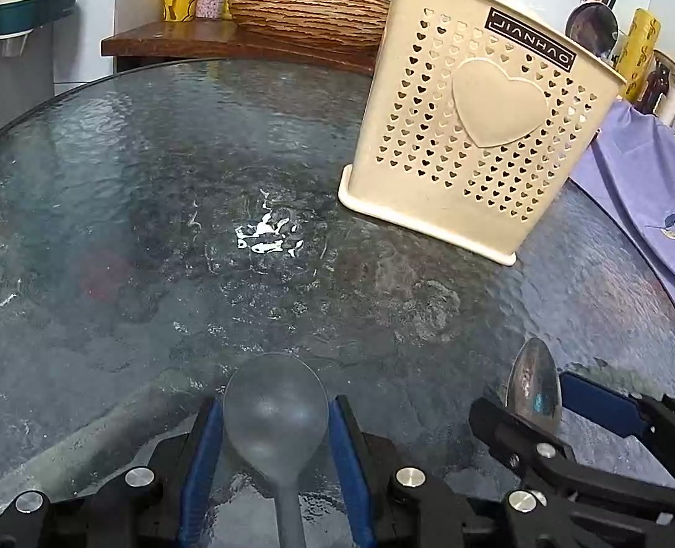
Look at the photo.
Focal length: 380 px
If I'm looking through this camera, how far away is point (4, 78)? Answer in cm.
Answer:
43.9 centimetres
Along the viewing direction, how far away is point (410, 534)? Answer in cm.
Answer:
6.3 centimetres
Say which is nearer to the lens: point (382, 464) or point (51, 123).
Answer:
point (382, 464)
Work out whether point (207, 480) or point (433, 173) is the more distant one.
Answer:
point (433, 173)
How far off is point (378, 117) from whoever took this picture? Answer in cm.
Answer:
20.1 centimetres
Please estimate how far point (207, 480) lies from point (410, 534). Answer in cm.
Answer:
5.2 centimetres
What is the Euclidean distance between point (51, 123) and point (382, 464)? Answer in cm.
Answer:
36.3 centimetres
